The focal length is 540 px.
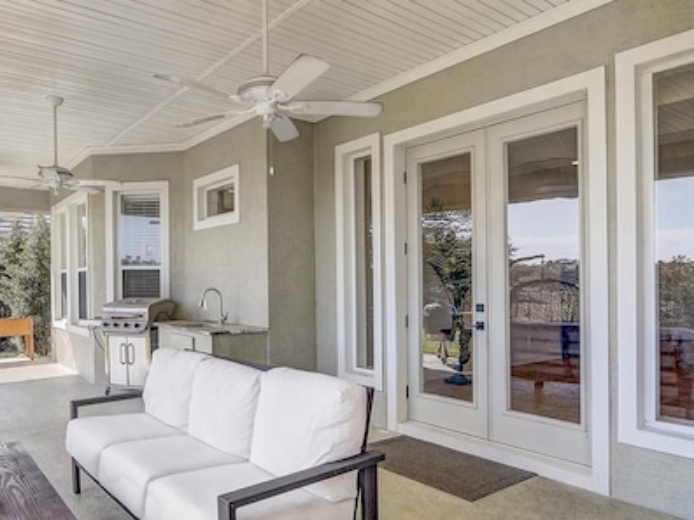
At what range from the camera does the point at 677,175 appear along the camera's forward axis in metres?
3.27

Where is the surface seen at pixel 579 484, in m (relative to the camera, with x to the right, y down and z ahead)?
(1.46, 1.43, 3.52)

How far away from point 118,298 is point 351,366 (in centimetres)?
329

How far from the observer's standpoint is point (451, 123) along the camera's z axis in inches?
167

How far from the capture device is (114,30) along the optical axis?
357 centimetres

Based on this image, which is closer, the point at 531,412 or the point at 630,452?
the point at 630,452

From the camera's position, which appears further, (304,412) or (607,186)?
(607,186)

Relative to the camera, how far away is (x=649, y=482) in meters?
3.22

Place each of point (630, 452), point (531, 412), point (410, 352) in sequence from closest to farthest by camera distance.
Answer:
1. point (630, 452)
2. point (531, 412)
3. point (410, 352)

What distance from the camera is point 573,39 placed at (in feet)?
11.9

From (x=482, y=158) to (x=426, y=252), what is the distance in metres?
0.89

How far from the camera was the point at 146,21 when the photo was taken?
3.48m

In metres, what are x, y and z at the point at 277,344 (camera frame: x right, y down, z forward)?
(-0.70, 0.84, 5.25)

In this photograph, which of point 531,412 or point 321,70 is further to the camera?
point 531,412

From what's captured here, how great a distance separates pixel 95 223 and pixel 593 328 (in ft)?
18.9

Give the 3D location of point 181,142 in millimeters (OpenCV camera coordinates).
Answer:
(-2049, -1431, 6464)

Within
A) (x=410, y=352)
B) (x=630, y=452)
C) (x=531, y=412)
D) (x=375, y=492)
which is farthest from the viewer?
(x=410, y=352)

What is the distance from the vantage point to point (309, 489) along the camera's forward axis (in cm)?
224

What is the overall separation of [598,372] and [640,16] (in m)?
2.09

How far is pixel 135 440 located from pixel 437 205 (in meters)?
2.98

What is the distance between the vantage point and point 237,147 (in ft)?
18.6

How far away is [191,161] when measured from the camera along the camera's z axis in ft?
21.1

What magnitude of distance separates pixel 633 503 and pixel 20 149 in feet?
23.8
